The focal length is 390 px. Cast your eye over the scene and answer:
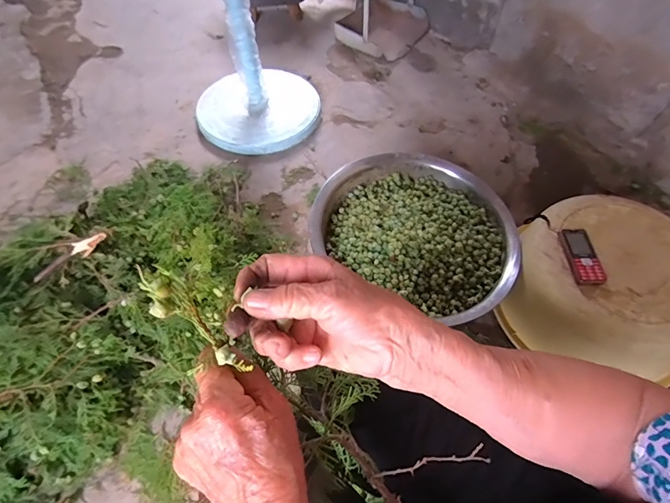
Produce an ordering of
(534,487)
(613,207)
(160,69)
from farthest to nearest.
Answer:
(160,69)
(613,207)
(534,487)

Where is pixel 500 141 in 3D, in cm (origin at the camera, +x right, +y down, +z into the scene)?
(50.7, -33.5, 118.1)

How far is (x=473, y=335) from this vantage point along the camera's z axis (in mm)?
890

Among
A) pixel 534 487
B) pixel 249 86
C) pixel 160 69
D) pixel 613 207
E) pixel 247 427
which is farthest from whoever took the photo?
pixel 160 69

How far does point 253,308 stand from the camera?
0.254 metres

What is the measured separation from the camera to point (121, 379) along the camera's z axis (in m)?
0.789

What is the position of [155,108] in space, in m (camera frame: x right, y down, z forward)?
(-0.604, -0.483, 1.352)

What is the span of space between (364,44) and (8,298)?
4.341 feet

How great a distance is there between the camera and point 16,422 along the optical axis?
0.648 metres

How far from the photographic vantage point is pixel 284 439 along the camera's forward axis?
0.810 feet

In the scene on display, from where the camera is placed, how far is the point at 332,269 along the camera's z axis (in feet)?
0.887

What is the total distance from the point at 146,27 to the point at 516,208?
5.340ft

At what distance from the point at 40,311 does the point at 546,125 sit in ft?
4.529

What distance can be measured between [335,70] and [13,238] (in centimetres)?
113.3

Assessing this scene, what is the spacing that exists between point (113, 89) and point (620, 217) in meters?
1.578

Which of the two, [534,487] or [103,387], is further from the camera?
[103,387]

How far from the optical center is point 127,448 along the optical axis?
0.763 meters

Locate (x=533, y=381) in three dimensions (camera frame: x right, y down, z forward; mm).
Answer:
(137, 89, 265)

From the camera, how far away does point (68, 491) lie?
72.6 centimetres

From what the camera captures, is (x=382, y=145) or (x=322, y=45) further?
(x=322, y=45)

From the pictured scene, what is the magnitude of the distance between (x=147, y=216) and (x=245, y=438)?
2.848ft

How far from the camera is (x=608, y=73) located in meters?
1.011

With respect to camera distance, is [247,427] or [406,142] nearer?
[247,427]
